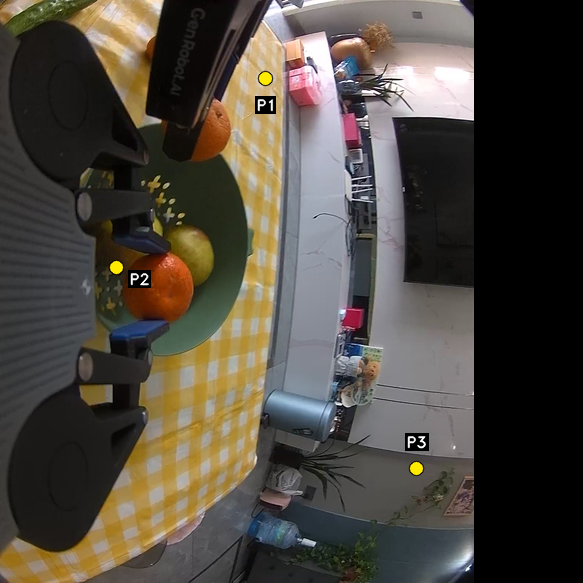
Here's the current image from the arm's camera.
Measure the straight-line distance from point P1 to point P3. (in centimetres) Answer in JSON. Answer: {"value_cm": 240.0}
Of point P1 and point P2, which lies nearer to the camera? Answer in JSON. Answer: {"value": "point P2"}
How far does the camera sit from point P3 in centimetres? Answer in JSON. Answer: {"value_cm": 132.3}
